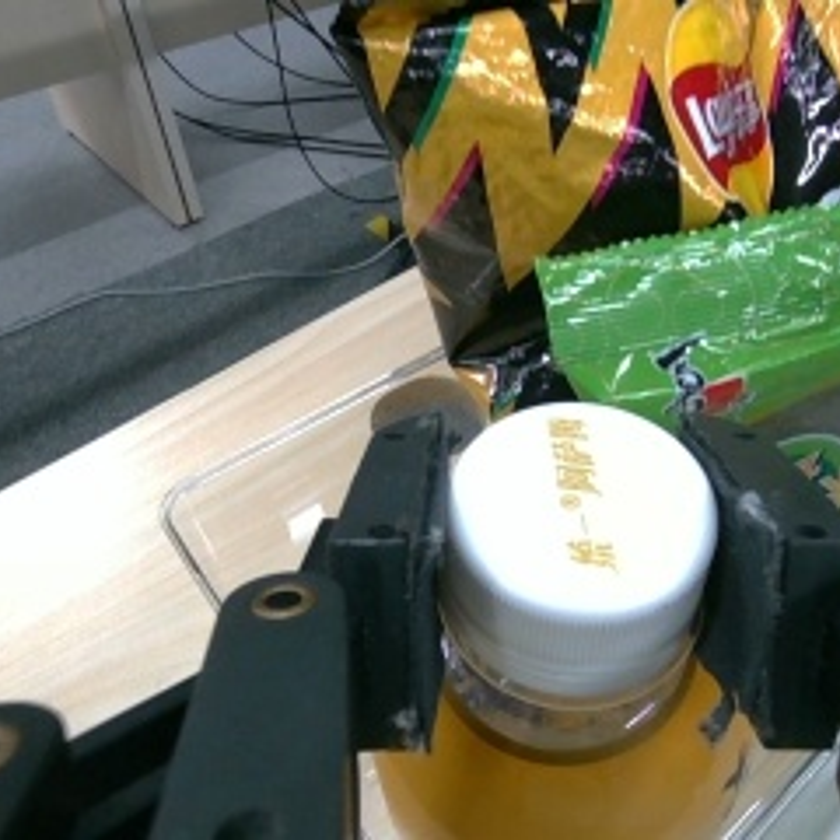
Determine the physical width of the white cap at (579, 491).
1.0 in.
